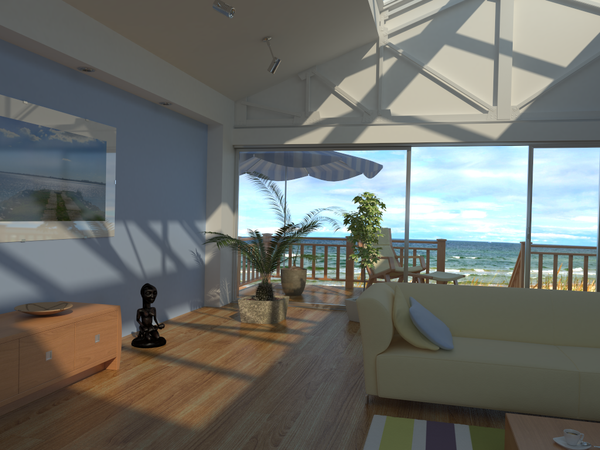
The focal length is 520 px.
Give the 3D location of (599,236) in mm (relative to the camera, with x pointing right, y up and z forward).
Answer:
(3205, -122, 5568)

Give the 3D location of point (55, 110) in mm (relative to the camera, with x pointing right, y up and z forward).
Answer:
(-1775, 833, 3780)

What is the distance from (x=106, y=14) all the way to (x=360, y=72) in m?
3.21

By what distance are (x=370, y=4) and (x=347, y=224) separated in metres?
2.29

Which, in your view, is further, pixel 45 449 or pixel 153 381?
pixel 153 381

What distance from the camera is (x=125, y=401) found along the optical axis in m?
3.09

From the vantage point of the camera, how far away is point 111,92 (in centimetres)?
441

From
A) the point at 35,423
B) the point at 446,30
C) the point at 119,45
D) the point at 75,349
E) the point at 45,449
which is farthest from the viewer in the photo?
the point at 446,30

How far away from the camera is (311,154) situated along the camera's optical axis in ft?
21.0

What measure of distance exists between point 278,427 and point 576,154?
4602mm

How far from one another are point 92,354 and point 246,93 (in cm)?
396

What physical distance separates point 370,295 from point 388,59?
3.84m

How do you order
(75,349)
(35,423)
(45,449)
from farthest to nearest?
(75,349), (35,423), (45,449)

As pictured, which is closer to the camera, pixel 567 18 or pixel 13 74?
pixel 13 74

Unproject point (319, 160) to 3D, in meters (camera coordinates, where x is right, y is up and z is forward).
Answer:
(0.24, 0.79, 6.38)

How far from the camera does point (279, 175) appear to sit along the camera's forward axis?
651 cm

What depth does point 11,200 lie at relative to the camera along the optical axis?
339 cm

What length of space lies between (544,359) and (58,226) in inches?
132

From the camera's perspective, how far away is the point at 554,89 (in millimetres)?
5690

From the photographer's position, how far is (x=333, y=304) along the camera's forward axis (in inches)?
250

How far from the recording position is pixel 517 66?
578 cm

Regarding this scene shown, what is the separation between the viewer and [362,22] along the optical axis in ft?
18.2

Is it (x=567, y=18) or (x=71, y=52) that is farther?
(x=567, y=18)
